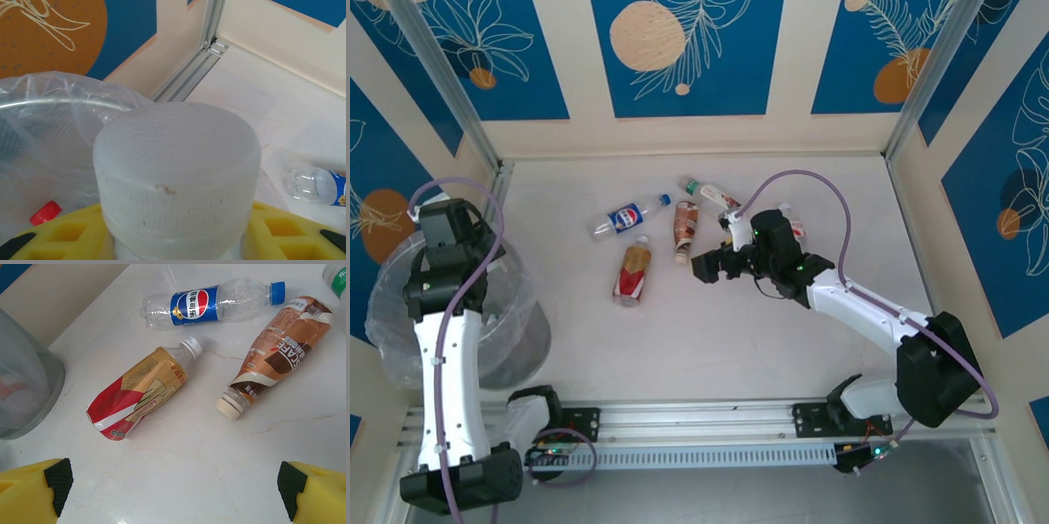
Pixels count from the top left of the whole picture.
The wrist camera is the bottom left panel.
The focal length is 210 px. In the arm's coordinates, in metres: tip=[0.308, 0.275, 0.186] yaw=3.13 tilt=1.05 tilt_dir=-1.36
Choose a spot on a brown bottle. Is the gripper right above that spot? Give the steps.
Brown bottle: pixel (280, 345)
Spot straight below the gripper: (231, 500)
Offset right in the picture ≈ 0.083 m
Offset up in the picture ≈ 0.149 m
Picture right, in the arm's axes = (cos(yaw), sin(yaw)) = (cos(3.13), sin(3.13)) = (-1.000, 0.012)
Picture up, in the arm's axes = (-sin(yaw), cos(yaw)) = (-0.012, -1.000)
Move = offset right × picture right + offset up × picture up = 0.083 × (-1.000, 0.012) + 0.149 × (-0.012, -1.000) = (-0.085, -0.148) m
Goal = tip + move = (0.308, 0.275) + (-0.085, -0.148) = (0.223, 0.127) m
Distance to move = √((-0.085)² + (-0.148)²) = 0.171 m
Lined up (within 0.02 m)? 0.171 ≥ 0.02, so no
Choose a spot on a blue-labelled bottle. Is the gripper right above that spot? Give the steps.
Blue-labelled bottle: pixel (211, 304)
Spot straight below the gripper: (231, 500)
Offset right in the picture ≈ 0.014 m, after correcting for the viewing angle (in raw pixels, the point is left of the landing spot)
Offset up in the picture ≈ 0.261 m
Picture right, in the arm's axes = (cos(yaw), sin(yaw)) = (cos(3.13), sin(3.13)) = (-1.000, 0.012)
Picture up, in the arm's axes = (-sin(yaw), cos(yaw)) = (-0.012, -1.000)
Move = offset right × picture right + offset up × picture up = 0.014 × (-1.000, 0.012) + 0.261 × (-0.012, -1.000) = (-0.017, -0.261) m
Goal = tip + move = (0.308, 0.275) + (-0.017, -0.261) = (0.291, 0.014) m
Distance to move = √((-0.017)² + (-0.261)²) = 0.262 m
Lined up (within 0.02 m)? 0.262 ≥ 0.02, so no
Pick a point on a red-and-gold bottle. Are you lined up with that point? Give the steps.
Red-and-gold bottle: pixel (137, 394)
Spot straight below the gripper: (231, 500)
Offset right in the picture ≈ -0.093 m
Offset up in the picture ≈ 0.122 m
Picture right, in the arm's axes = (cos(yaw), sin(yaw)) = (cos(3.13), sin(3.13)) = (-1.000, 0.012)
Picture up, in the arm's axes = (-sin(yaw), cos(yaw)) = (-0.012, -1.000)
Move = offset right × picture right + offset up × picture up = -0.093 × (-1.000, 0.012) + 0.122 × (-0.012, -1.000) = (0.092, -0.123) m
Goal = tip + move = (0.308, 0.275) + (0.092, -0.123) = (0.400, 0.152) m
Distance to move = √(0.092² + (-0.123)²) = 0.154 m
Lined up (within 0.02 m)? 0.154 ≥ 0.02, so no
